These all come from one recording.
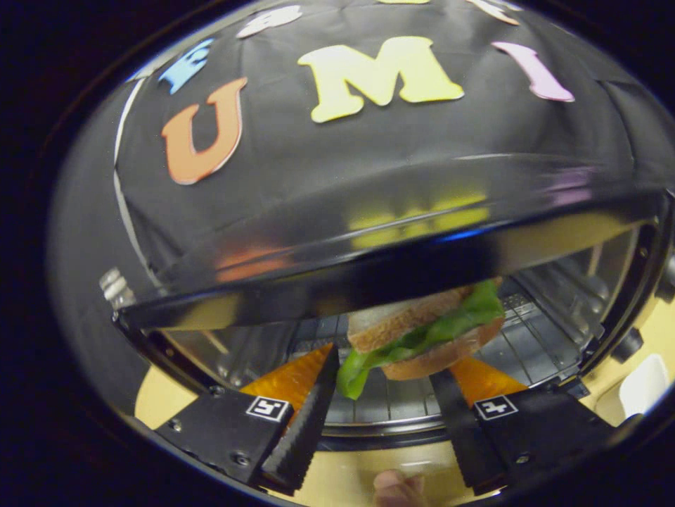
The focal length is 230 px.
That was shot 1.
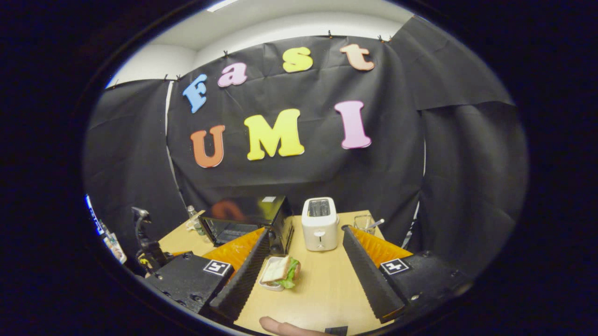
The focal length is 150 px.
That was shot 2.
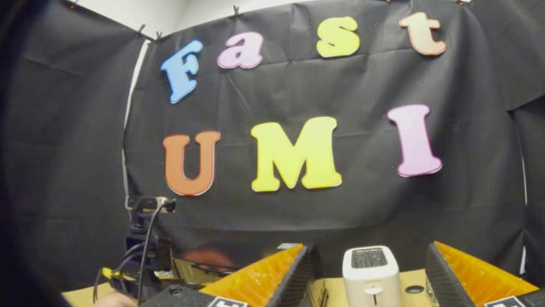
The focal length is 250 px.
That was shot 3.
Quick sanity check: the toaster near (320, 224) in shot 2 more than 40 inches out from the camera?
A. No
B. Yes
A
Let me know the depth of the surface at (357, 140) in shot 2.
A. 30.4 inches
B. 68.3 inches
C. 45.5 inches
A
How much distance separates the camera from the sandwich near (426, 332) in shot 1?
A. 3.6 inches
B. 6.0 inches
A
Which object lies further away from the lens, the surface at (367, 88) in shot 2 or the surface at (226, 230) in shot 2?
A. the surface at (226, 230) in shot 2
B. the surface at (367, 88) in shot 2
B
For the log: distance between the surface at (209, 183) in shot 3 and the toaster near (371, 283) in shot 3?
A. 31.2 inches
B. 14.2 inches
A
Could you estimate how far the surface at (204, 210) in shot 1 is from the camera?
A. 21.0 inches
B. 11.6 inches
A
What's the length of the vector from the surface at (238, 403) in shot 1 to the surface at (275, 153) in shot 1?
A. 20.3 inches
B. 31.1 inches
A
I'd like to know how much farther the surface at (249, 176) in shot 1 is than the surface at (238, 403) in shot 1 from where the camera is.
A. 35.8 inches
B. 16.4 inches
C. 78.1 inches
B
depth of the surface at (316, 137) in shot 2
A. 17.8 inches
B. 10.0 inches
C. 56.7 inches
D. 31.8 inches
D
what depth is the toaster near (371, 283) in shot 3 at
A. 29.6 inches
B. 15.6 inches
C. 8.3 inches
B
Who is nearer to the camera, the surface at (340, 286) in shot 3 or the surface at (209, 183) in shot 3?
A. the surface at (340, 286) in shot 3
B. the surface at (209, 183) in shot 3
A
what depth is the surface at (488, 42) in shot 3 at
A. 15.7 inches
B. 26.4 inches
B
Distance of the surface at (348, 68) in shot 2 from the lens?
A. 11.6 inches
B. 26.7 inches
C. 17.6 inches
B
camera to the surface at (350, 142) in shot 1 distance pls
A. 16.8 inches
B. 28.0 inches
A
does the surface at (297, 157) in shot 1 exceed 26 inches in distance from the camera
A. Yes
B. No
B
